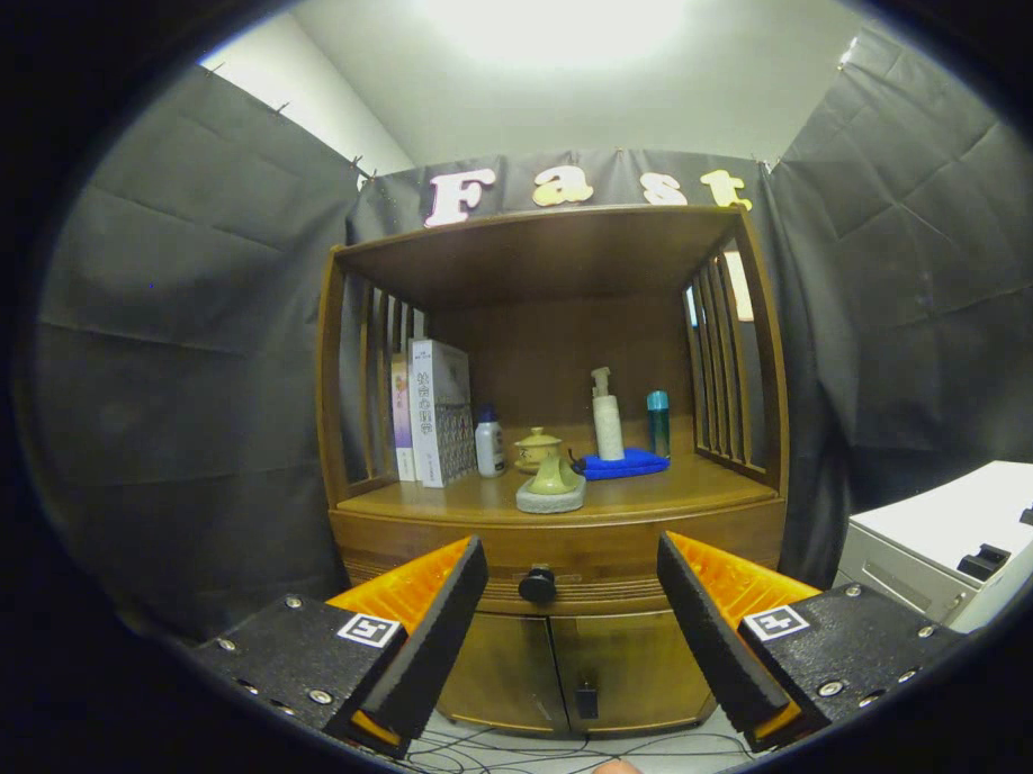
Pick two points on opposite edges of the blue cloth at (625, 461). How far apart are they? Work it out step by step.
Physical size ≈ 12.0 cm
Endpoints: (585, 467), (662, 457)
Size in the image = √((662 - 585)² + (467 - 457)²) = 78 px
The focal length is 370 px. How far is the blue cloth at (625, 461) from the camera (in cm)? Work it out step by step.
Distance from the camera = focal length × physical size / size in the image = 370 × 12.0 / 78 = 56.9 cm
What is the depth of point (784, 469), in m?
0.336
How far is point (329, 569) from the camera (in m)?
0.759
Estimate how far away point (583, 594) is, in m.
0.337
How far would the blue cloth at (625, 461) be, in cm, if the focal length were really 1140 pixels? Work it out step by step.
Distance from the camera = focal length × physical size / size in the image = 1140 × 12.0 / 78 = 175.4 cm
